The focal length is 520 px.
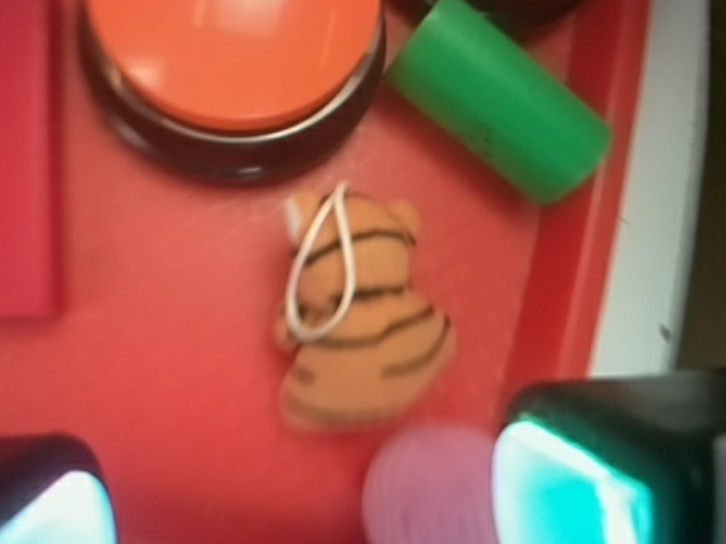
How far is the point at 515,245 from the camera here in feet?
0.558

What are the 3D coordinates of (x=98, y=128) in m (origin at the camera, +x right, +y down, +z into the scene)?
(-0.075, -0.041, 0.141)

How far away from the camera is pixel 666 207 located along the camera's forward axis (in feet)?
0.619

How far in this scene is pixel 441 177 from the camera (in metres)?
0.166

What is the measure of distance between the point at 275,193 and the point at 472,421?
9.2cm

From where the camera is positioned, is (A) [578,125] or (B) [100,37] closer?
(B) [100,37]

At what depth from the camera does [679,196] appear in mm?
191

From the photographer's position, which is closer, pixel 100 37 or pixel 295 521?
pixel 100 37

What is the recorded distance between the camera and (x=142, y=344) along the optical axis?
0.141 m

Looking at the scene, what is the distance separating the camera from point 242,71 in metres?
0.118

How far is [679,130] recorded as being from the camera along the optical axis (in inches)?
7.58

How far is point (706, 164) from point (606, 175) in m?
0.063

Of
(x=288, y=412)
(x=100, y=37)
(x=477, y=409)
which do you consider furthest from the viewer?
(x=477, y=409)

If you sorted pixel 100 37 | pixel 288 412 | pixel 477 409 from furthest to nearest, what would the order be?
pixel 477 409 → pixel 288 412 → pixel 100 37

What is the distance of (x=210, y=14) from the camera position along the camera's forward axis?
0.116 metres

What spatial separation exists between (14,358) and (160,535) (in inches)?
2.49

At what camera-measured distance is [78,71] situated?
14.0cm

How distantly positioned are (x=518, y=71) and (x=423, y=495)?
112 millimetres

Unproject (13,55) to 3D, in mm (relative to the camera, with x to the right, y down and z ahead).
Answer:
(-91, -57, 125)

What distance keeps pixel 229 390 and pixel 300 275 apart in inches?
1.84

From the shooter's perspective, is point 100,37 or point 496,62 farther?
point 496,62

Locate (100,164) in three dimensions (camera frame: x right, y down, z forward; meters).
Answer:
(-0.074, -0.031, 0.141)

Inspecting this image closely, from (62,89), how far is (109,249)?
4.8 centimetres
